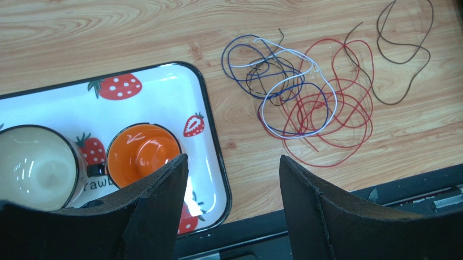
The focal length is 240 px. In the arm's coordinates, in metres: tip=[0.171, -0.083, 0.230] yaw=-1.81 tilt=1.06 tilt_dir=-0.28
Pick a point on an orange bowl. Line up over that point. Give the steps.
Orange bowl: pixel (142, 154)
Spot straight below the gripper: (224, 170)
Gap right in the image ≈ -0.124 m
Gap up in the image ≈ 0.021 m
Image right, in the arm's axes = (cos(yaw), sin(yaw)) = (cos(-1.81), sin(-1.81)) = (-0.237, -0.972)
Image up, in the arm's axes = (-sin(yaw), cos(yaw)) = (0.972, -0.237)
Move = gap right × image right + gap up × image up = -0.124 × (-0.237, -0.972) + 0.021 × (0.972, -0.237) = (0.050, 0.116) m
New position = tip + move = (0.171, -0.083) + (0.050, 0.116) = (0.221, 0.033) m
Length of the move = √(0.050² + 0.116²) = 0.126 m
Already lined up (within 0.02 m)? 0.126 ≥ 0.02, so no
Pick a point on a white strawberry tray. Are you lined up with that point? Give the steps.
White strawberry tray: pixel (215, 141)
Spot straight below the gripper: (224, 170)
Gap right in the image ≈ -0.016 m
Gap up in the image ≈ 0.044 m
Image right, in the arm's axes = (cos(yaw), sin(yaw)) = (cos(-1.81), sin(-1.81)) = (-0.237, -0.972)
Image up, in the arm's axes = (-sin(yaw), cos(yaw)) = (0.972, -0.237)
Move = gap right × image right + gap up × image up = -0.016 × (-0.237, -0.972) + 0.044 × (0.972, -0.237) = (0.047, 0.005) m
New position = tip + move = (0.171, -0.083) + (0.047, 0.005) = (0.218, -0.078) m
Length of the move = √(0.047² + 0.005²) = 0.047 m
Lined up (within 0.02 m)? 0.047 ≥ 0.02, so no
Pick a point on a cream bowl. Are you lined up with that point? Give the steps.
Cream bowl: pixel (35, 165)
Spot straight below the gripper: (224, 170)
Gap right in the image ≈ -0.272 m
Gap up in the image ≈ 0.003 m
Image right, in the arm's axes = (cos(yaw), sin(yaw)) = (cos(-1.81), sin(-1.81)) = (-0.237, -0.972)
Image up, in the arm's axes = (-sin(yaw), cos(yaw)) = (0.972, -0.237)
Move = gap right × image right + gap up × image up = -0.272 × (-0.237, -0.972) + 0.003 × (0.972, -0.237) = (0.067, 0.264) m
New position = tip + move = (0.171, -0.083) + (0.067, 0.264) = (0.238, 0.181) m
Length of the move = √(0.067² + 0.264²) = 0.272 m
Lined up (within 0.02 m)? 0.272 ≥ 0.02, so no
